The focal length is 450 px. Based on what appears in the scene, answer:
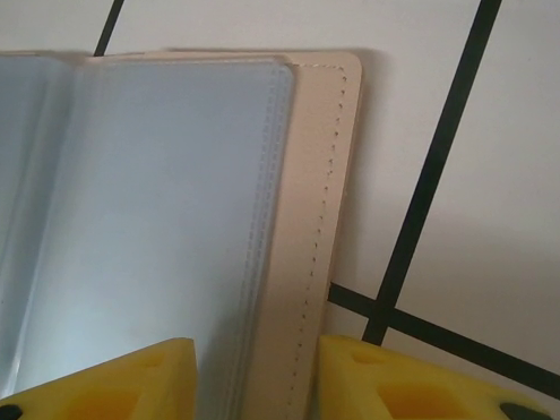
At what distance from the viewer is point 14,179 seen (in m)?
0.122

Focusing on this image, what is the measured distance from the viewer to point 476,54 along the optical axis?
0.093 m

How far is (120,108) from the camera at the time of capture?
0.114m

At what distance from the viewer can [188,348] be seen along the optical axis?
0.085 m

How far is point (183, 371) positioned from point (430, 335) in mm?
48

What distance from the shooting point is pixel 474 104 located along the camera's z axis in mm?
92

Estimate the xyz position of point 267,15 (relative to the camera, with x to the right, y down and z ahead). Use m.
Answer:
(-0.003, -0.049, 0.110)

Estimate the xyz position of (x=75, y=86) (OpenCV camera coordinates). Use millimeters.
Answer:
(-58, -35, 122)

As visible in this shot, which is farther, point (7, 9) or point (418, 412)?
point (7, 9)

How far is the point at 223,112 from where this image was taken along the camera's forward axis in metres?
0.104

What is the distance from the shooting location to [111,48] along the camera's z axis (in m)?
0.127

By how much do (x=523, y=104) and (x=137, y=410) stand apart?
87 mm

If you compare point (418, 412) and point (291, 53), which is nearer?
point (418, 412)

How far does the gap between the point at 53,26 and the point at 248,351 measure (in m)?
0.118

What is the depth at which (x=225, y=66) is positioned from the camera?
0.108m

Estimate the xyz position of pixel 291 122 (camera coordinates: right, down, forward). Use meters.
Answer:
(0.002, -0.020, 0.100)

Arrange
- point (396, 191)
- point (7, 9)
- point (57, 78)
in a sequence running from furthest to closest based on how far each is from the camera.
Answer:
point (7, 9), point (57, 78), point (396, 191)

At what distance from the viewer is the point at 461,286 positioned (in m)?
0.089

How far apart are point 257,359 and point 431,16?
0.082m

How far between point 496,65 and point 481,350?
56 millimetres

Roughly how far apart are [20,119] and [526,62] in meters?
0.129

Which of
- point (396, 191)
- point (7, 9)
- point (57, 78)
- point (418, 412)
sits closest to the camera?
point (418, 412)

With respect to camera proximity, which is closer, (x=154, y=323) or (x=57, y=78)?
(x=154, y=323)
